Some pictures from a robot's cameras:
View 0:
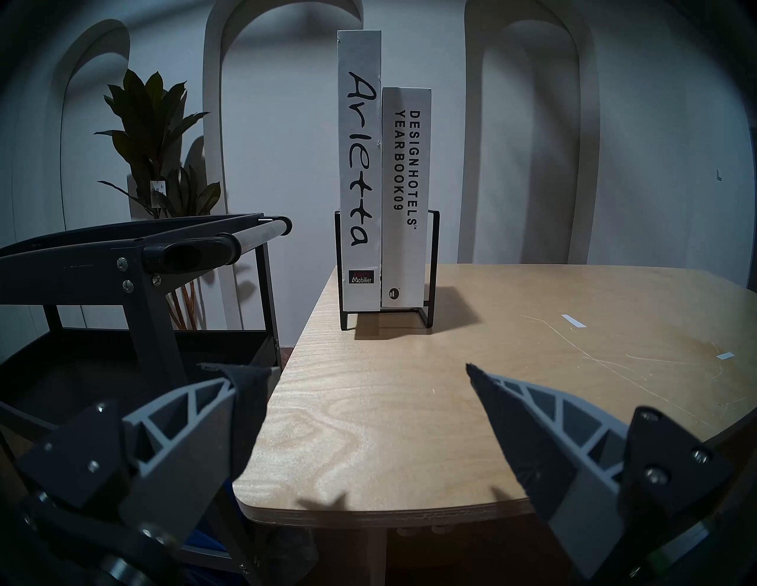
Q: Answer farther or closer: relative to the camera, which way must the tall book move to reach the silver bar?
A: Farther
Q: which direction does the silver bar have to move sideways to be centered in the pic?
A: Right
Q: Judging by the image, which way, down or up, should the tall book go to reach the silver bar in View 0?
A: Down
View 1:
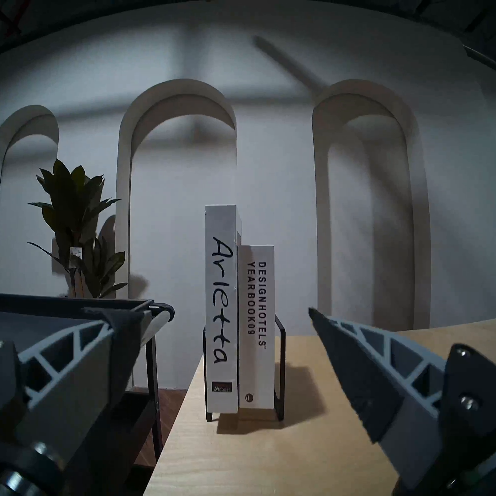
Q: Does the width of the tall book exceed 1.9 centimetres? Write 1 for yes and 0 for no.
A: 1
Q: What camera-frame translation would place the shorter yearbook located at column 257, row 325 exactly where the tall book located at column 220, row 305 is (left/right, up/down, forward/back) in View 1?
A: 4.6 centimetres to the left / 2.8 centimetres up / 0.7 centimetres back
